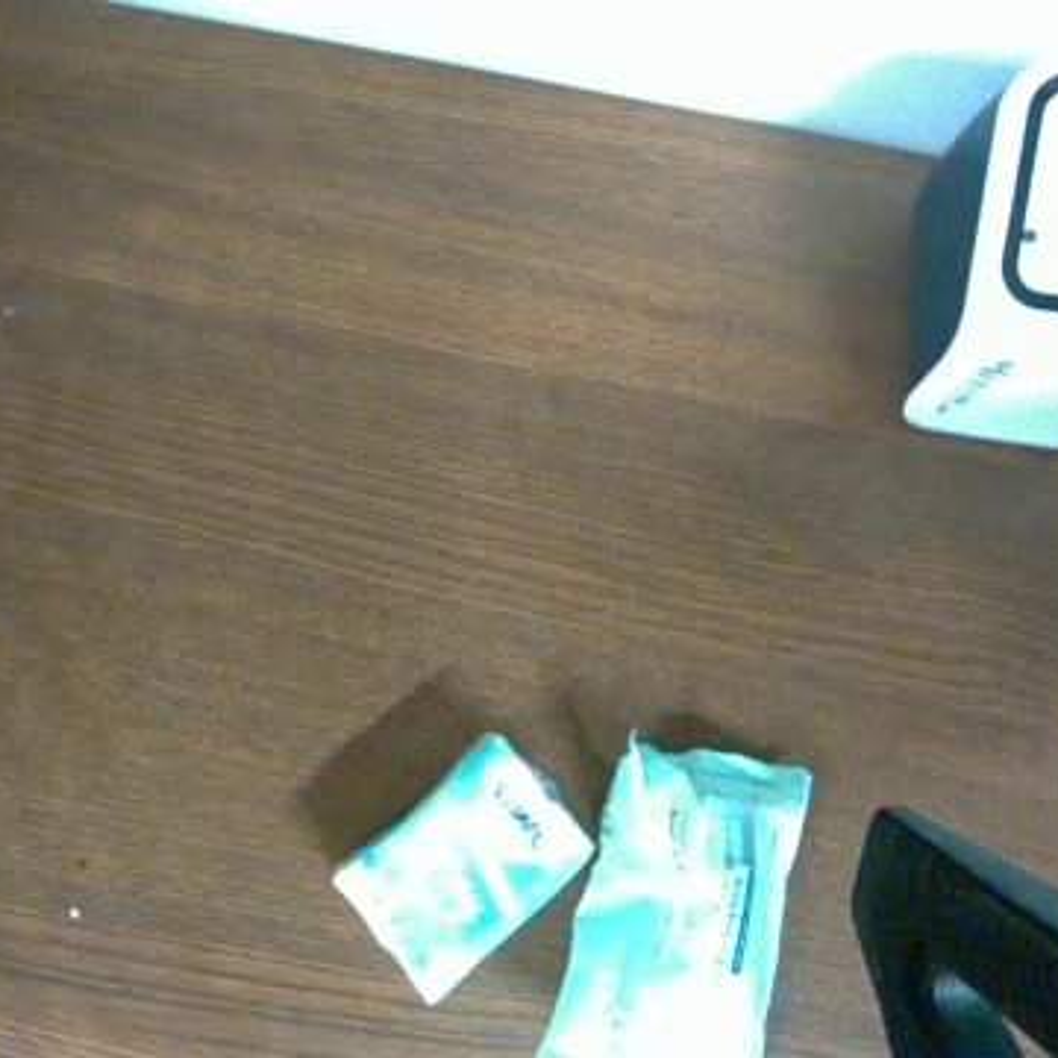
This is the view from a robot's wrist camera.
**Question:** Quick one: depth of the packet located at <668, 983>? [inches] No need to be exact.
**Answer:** 12 in.

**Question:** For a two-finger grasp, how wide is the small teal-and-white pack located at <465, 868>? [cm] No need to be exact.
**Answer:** 5 cm.

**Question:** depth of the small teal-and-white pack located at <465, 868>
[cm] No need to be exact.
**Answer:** 32 cm.

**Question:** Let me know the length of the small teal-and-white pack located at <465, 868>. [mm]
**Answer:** 77 mm.

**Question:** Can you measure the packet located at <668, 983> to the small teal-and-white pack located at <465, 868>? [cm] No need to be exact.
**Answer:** 7 cm.

